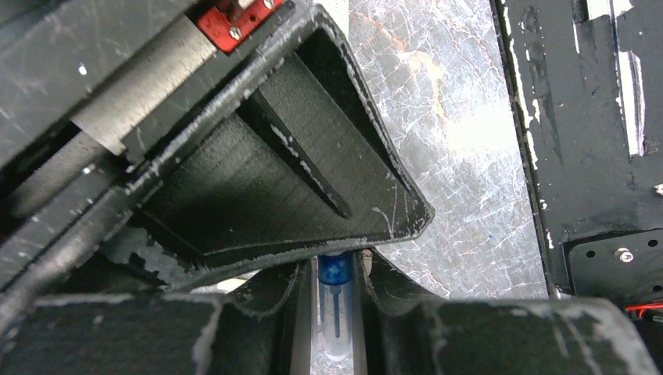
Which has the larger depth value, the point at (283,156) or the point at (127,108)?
The point at (283,156).

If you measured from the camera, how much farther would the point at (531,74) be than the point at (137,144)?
172 mm.

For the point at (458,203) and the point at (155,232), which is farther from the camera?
The point at (458,203).

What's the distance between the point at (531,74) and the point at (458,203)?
106 mm.

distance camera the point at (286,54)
72 mm.

